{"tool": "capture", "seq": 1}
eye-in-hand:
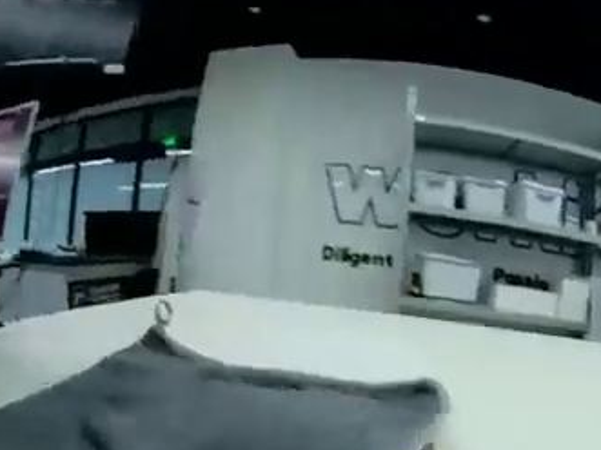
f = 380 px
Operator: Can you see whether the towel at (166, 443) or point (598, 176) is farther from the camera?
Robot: Point (598, 176)
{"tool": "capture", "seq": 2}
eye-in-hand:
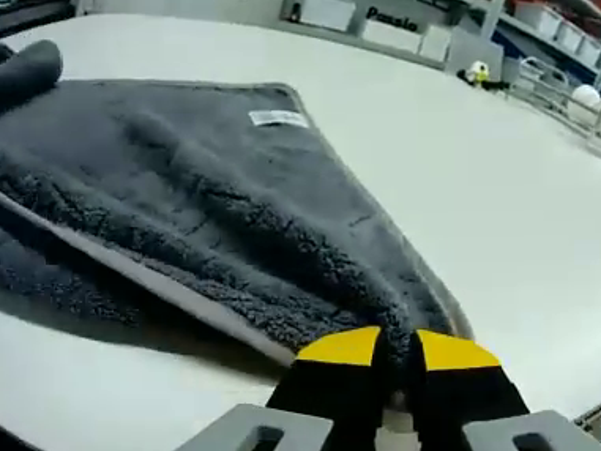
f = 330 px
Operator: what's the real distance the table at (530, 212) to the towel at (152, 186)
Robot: ~0.29 meters
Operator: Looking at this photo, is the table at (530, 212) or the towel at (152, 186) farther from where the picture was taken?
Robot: The table
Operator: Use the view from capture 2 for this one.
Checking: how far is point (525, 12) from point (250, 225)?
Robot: ~3.22 meters
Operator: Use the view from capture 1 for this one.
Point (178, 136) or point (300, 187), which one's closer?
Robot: Point (300, 187)
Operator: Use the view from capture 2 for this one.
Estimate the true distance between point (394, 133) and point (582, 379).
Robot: ~0.29 meters
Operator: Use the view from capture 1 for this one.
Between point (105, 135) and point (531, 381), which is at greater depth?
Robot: Point (105, 135)
